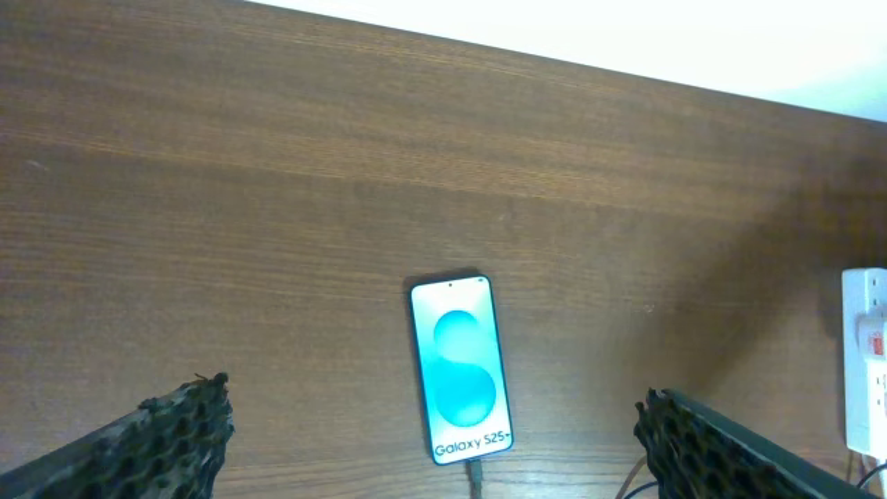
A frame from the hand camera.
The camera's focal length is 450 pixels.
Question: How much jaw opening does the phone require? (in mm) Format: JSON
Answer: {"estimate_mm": 75}

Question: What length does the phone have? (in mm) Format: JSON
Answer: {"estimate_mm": 154}

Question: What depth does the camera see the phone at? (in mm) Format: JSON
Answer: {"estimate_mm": 397}

